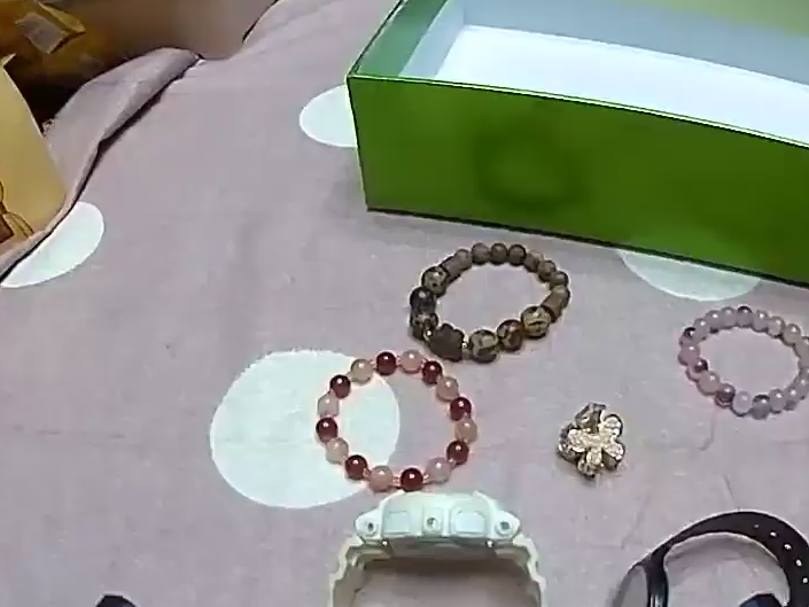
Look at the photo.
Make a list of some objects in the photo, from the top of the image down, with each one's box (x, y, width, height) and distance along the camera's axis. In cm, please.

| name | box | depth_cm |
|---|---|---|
| brown bead bracelet | [409, 242, 161, 122] | 26.8 |
| red bead bracelet | [314, 350, 163, 143] | 24.0 |

